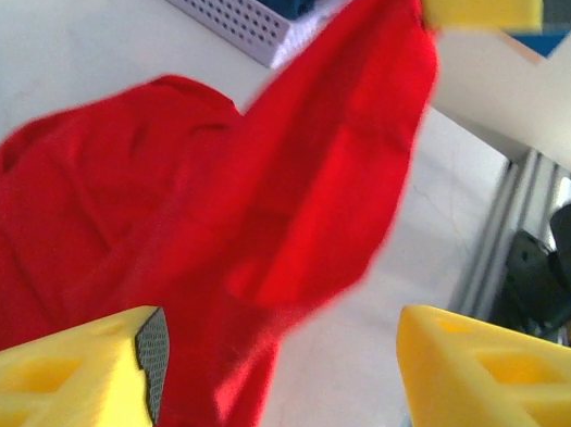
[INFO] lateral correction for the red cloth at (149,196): left
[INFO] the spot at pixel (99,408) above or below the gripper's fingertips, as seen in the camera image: below
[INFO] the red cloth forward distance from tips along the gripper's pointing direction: 0.257m
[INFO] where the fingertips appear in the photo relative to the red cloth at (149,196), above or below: below
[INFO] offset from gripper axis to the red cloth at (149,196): left 0.113m / down 0.112m
